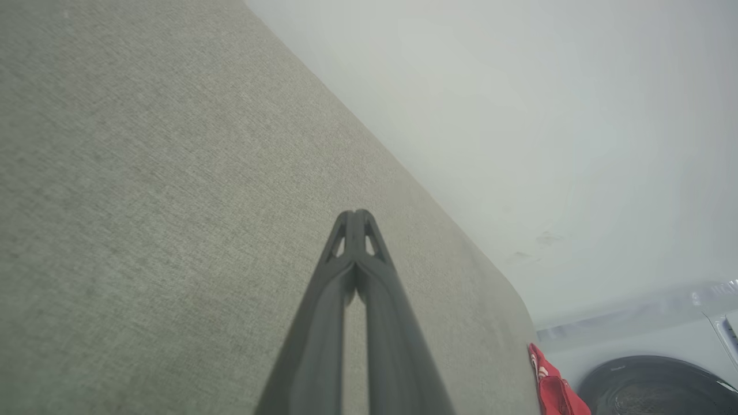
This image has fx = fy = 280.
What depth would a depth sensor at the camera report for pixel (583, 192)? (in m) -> 0.732 m
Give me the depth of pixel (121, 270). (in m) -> 0.138 m
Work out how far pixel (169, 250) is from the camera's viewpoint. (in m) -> 0.156 m
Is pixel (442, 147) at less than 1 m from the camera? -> Yes
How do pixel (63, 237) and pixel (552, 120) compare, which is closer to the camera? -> Pixel (63, 237)
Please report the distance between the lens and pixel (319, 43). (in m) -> 0.564 m
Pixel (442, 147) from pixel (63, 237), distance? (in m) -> 0.660 m
